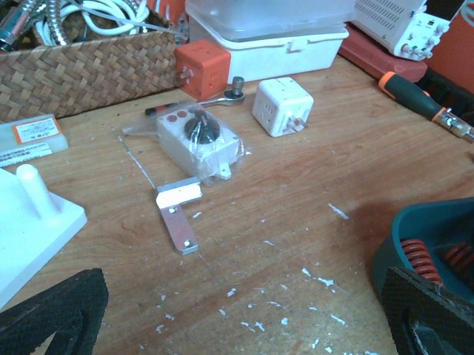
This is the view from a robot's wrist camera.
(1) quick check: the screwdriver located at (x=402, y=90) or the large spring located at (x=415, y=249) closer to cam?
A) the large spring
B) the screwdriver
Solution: A)
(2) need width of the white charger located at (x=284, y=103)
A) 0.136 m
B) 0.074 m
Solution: B)
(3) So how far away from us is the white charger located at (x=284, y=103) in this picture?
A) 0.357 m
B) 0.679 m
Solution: A)
